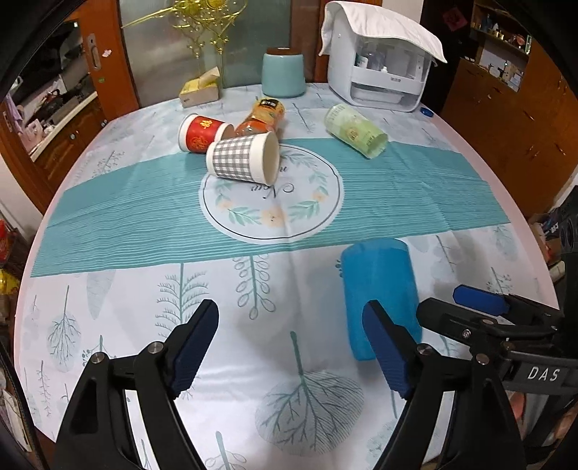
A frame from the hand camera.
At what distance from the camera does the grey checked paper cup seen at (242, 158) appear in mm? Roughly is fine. 251 mm.
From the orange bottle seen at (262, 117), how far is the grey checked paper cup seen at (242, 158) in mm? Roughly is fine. Approximately 103 mm.
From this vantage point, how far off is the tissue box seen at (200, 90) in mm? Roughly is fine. That's 433 mm.
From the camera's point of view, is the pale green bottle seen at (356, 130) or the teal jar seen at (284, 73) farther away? The farther one is the teal jar.
